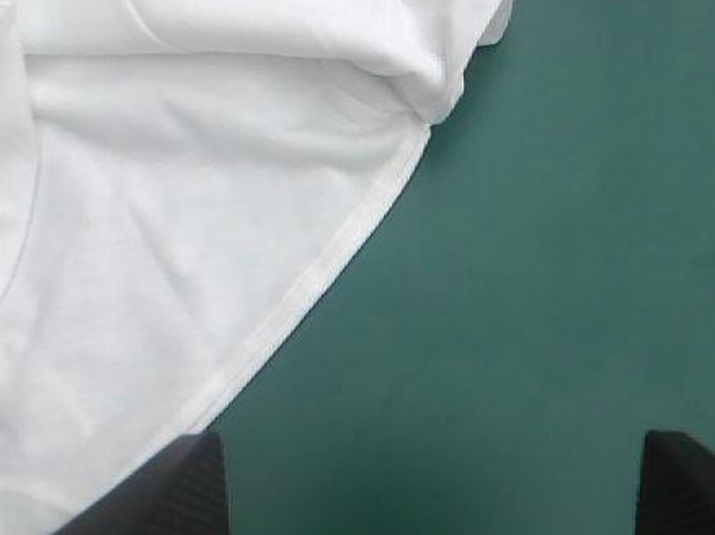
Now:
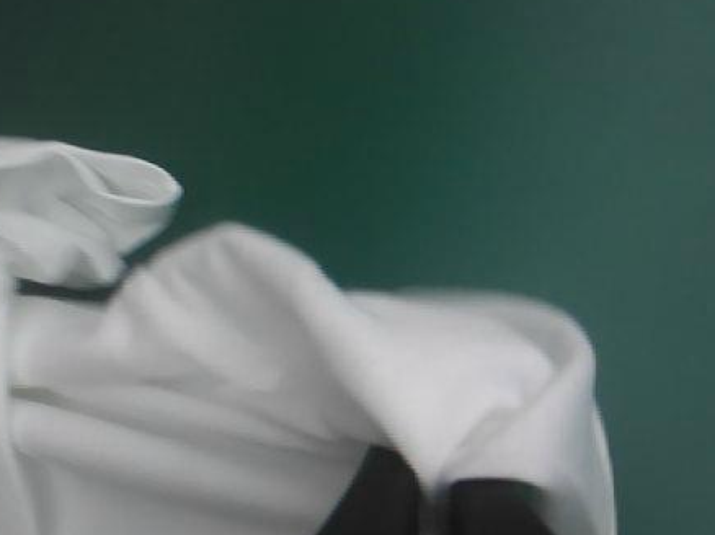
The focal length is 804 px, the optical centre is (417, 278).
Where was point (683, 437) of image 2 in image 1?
[514, 115]
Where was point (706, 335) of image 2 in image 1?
[534, 38]
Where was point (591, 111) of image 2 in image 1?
out of view
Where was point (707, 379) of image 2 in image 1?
[534, 71]
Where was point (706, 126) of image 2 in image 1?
out of view
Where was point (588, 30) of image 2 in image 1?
out of view
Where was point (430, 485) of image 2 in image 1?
moved
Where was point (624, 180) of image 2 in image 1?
out of view
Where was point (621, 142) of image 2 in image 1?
out of view
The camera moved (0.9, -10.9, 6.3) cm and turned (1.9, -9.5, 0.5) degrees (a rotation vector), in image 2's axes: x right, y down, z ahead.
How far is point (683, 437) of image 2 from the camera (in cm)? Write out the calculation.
Same point in image 1: (514, 115)
Lens distortion: small
Without the rotation = (514, 115) rotated by (-1.9, 9.5, -0.5) degrees = (651, 136)
Disparity in y = 136 - 437 = -301 px
Pixels from centre = 136 - 278 = -142 px
Depth = (focal length * move down - pixels from centre * move ahead) / disparity = (804 * (-10.9) - (-142) * 6.3) / (-301) = (-8763.6 - (-894.6)) / (-301) = -7869 / (-301) = 26.1 cm
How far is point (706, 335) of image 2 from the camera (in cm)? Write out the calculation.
Same point in image 1: (534, 38)
Lens distortion: small
Without the rotation = (534, 38) rotated by (-1.9, 9.5, -0.5) degrees = (671, 57)
Disparity in y = 57 - 335 = -278 px
Pixels from centre = 57 - 278 = -221 px
Depth = (focal length * move down - pixels from centre * move ahead) / disparity = (804 * (-10.9) - (-221) * 6.3) / (-278) = (-8763.6 - (-1392.3)) / (-278) = -7371.3 / (-278) = 26.5 cm
